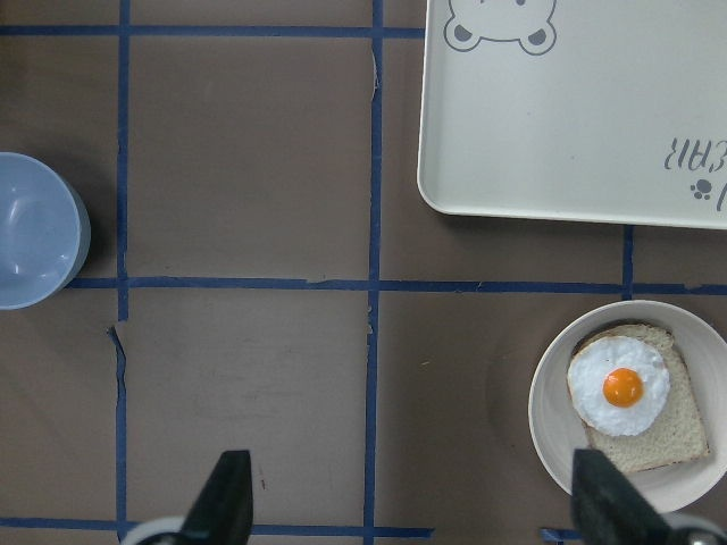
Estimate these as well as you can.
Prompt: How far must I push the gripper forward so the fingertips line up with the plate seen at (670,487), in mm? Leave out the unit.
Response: 311

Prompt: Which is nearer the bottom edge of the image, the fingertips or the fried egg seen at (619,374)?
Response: the fingertips

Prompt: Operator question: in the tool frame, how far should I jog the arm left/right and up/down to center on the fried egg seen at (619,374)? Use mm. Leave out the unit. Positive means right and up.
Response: (212, -67)

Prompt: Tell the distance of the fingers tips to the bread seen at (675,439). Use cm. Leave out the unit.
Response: 43.2

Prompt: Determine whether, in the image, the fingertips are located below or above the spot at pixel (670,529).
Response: above

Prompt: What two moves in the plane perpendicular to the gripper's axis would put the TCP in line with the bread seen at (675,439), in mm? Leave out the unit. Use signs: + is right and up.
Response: (269, -130)

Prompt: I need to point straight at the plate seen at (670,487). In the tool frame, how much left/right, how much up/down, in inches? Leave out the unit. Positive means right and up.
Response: (10.5, -6.9)

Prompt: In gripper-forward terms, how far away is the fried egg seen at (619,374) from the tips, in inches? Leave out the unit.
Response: 12.1

